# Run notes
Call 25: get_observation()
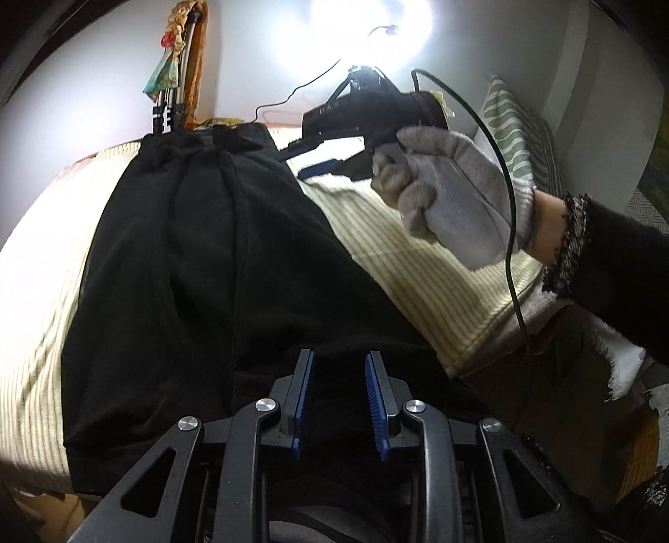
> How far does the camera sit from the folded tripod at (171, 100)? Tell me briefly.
The folded tripod at (171, 100) sits about 13.6in away.
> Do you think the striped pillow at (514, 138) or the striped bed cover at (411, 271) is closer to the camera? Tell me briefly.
The striped bed cover sits closer.
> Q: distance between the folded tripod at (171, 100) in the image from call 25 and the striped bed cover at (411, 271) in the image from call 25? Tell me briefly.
It comes to 22.2in.
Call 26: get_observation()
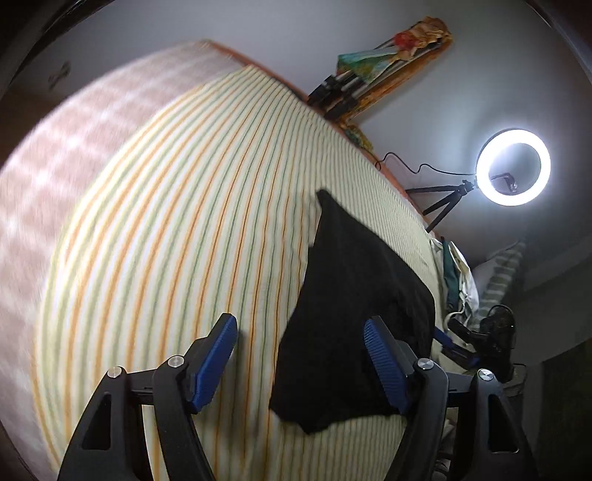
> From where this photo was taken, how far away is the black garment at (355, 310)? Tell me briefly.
The depth is 7.5in.
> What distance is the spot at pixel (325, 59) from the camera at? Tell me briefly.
Roughly 12.7in from the viewpoint.
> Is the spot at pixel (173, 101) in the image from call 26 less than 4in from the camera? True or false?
False.
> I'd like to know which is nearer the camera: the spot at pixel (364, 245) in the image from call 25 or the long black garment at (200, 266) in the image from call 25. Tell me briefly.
I'd say the long black garment at (200, 266) in the image from call 25.
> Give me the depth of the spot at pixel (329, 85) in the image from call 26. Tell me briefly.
Maybe 13.1in.
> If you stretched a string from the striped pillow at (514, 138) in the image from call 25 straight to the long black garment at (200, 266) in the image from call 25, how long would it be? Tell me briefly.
37.2in
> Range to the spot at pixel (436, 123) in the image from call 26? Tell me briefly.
Looks like 15.4in.
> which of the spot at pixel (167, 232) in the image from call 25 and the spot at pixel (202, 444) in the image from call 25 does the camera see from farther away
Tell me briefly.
The spot at pixel (167, 232) in the image from call 25, by depth.
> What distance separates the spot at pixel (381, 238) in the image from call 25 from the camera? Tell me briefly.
It's about 9.3in away.
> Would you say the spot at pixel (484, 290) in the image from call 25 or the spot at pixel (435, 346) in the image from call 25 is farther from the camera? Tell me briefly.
The spot at pixel (484, 290) in the image from call 25.
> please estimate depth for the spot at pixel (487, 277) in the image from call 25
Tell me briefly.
The camera is 9.2in from the spot at pixel (487, 277) in the image from call 25.
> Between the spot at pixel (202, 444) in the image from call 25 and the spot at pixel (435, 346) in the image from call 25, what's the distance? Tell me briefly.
Best guess: 6.3in.
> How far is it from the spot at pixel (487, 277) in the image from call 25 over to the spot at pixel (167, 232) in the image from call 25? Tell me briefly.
Looks like 11.8in.
